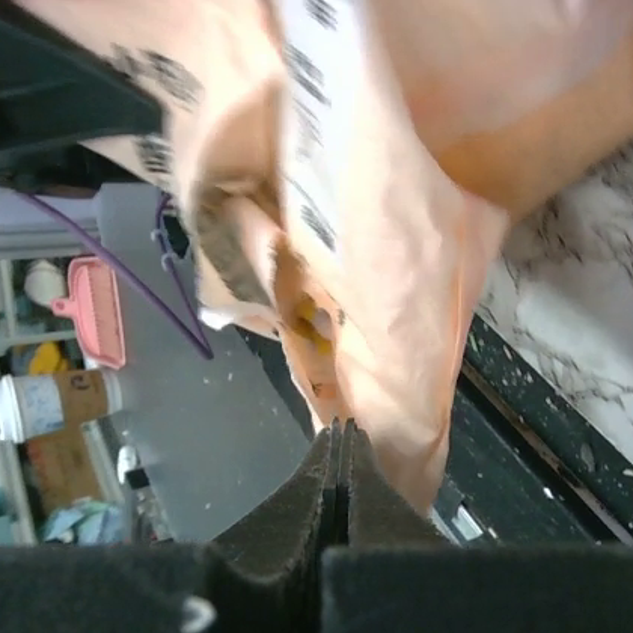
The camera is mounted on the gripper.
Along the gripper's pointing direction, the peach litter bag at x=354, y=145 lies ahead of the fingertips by 31 mm.
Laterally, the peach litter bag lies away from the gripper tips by 3 mm to the right.
